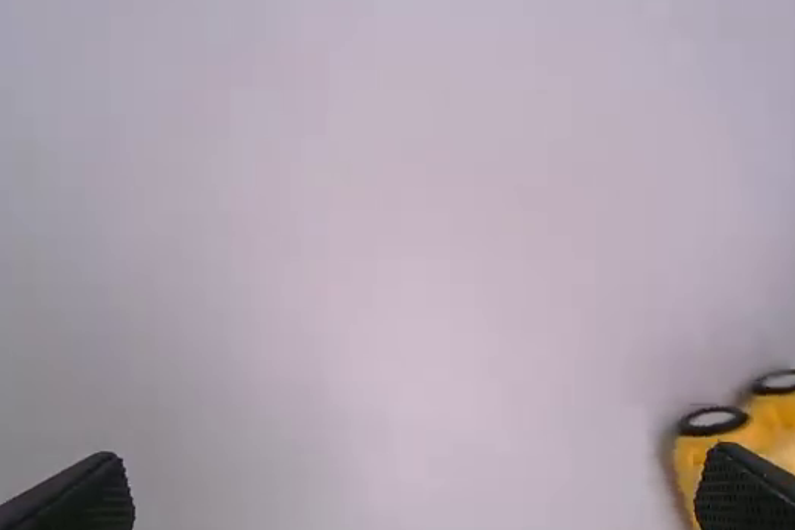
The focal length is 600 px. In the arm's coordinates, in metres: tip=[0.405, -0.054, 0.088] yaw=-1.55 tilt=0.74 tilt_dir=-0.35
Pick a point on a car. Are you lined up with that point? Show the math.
Car: pixel (788, 427)
Spot straight below the gripper: (307, 435)
Error right in the picture ≈ 0.203 m
Error up in the picture ≈ -0.001 m
Picture right, in the arm's axes = (cos(yaw), sin(yaw)) = (cos(-1.55), sin(-1.55)) = (0.021, -1.000)
Picture up, in the arm's axes = (-sin(yaw), cos(yaw)) = (1.000, 0.021)
Move = error right * picture right + error up * picture up = 0.203 * (0.021, -1.000) + (-0.001) * (1.000, 0.021) = (0.003, -0.203) m
New position = tip + move = (0.405, -0.054) + (0.003, -0.203) = (0.408, -0.257) m
Length of the move = sqrt(0.003^2 + (-0.203)^2) = 0.203 m
Lined up (within 0.02 m)? 0.203 >= 0.02, so no
